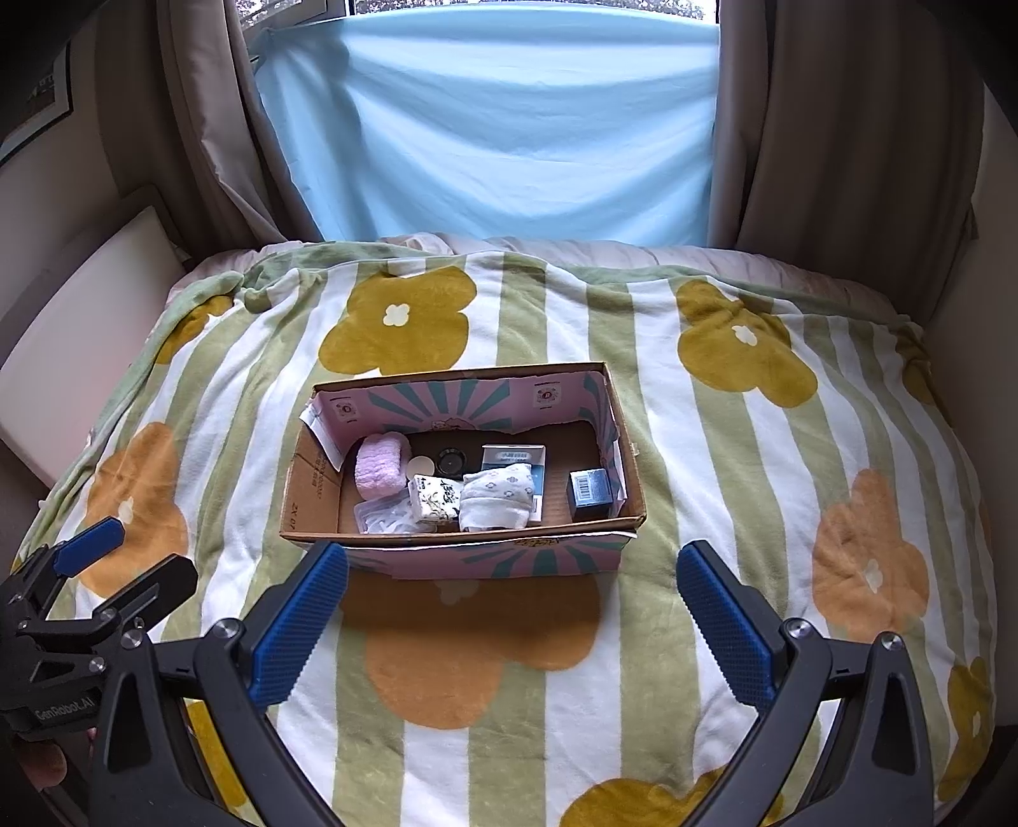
Out of the blue sheet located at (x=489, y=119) and the blanket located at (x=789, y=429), closest to the camera is the blanket.
The straight-line distance between the blanket located at (x=789, y=429) and the box located at (x=567, y=409) is 31.1 cm.
The true width of the box located at (x=567, y=409) is 19.8 cm.
